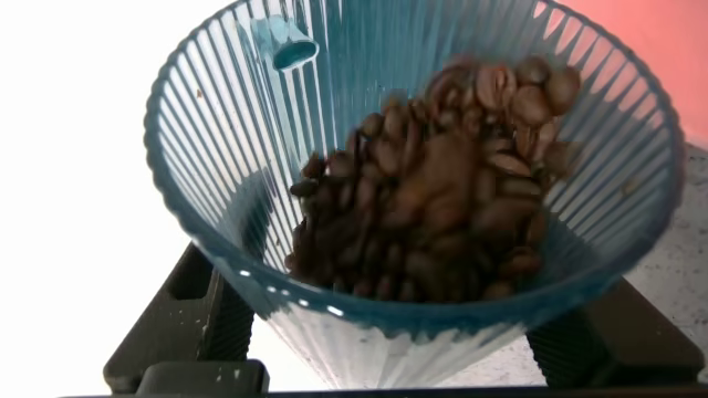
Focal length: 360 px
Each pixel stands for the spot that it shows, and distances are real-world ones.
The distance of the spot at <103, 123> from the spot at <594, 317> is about 35.8 centimeters.
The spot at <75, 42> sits 29.3 centimeters from the camera.
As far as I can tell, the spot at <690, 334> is 16.0 centimeters from the camera.
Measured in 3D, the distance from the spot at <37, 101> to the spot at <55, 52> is 4.4 centimeters.
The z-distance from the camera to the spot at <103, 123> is 30.3 centimeters.
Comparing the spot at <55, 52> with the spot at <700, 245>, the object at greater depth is the spot at <55, 52>.
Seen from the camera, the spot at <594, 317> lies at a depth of 7.3 centimeters.
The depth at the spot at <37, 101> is 29.9 centimeters.
